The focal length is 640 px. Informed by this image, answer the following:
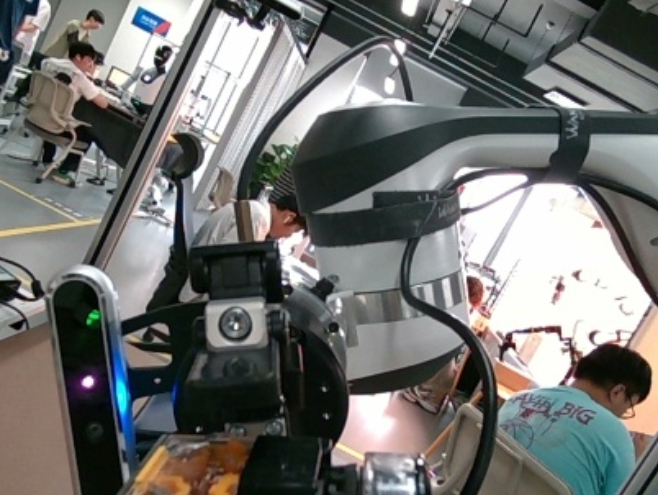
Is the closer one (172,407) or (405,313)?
(172,407)

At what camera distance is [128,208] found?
1248mm

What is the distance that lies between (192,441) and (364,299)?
23.8cm

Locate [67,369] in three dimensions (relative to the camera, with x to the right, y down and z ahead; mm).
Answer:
(-96, 45, 230)

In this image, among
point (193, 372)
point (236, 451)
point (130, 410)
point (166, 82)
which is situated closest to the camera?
point (236, 451)

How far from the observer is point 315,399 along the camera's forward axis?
0.270 m

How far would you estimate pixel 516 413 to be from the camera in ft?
6.965

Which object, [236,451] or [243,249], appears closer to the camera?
[236,451]

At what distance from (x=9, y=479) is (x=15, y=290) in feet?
1.744

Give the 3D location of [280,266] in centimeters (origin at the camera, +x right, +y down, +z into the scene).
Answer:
(-1.8, 0.7, 24.2)

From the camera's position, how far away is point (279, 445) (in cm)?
14.8

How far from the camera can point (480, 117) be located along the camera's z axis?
383 millimetres

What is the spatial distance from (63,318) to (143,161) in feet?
3.468

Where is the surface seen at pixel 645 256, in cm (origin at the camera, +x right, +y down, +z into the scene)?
(20.6, 0.6, 41.4)

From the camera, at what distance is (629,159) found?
393 mm

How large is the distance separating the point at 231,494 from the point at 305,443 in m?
0.022

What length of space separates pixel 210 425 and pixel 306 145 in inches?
9.65

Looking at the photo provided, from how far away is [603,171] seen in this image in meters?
0.397

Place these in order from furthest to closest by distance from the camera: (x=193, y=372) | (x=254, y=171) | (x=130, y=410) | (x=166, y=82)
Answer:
(x=166, y=82) → (x=254, y=171) → (x=130, y=410) → (x=193, y=372)

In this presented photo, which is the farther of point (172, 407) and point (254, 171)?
point (254, 171)

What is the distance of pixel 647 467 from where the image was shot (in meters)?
1.296

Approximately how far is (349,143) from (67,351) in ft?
0.685

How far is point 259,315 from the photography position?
217 mm
